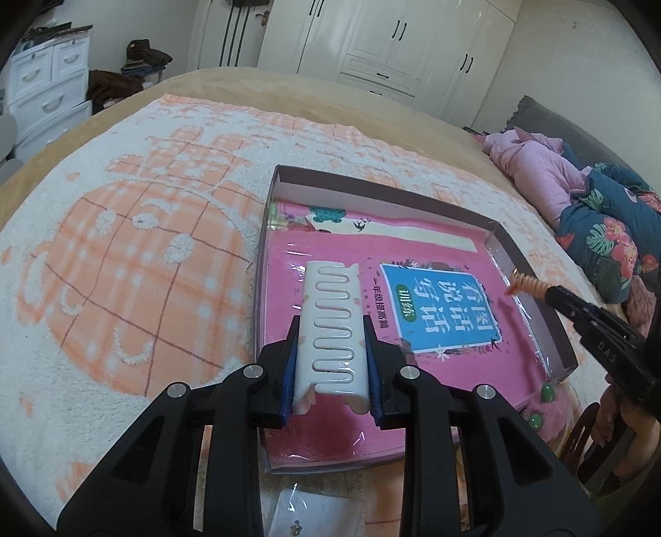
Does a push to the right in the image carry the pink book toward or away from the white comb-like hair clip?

Away from

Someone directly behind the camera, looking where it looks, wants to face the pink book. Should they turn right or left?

Right

